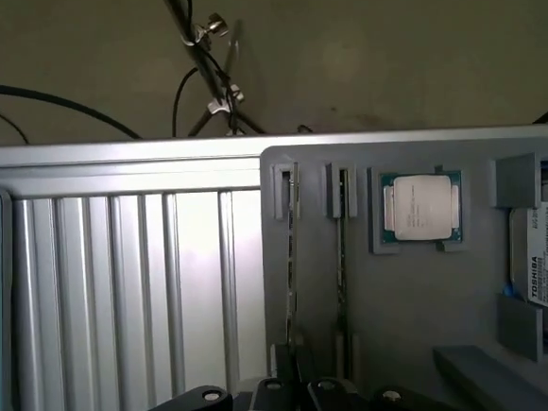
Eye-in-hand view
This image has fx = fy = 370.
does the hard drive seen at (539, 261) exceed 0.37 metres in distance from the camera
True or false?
False
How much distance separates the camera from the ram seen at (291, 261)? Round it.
Maybe 25 centimetres.
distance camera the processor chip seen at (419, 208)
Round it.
It's 25 centimetres away.
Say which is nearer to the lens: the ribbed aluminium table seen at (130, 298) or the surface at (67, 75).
The ribbed aluminium table seen at (130, 298), by the look of it.
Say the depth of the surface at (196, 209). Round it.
That's 26 centimetres.
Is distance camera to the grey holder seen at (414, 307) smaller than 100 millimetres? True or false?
False
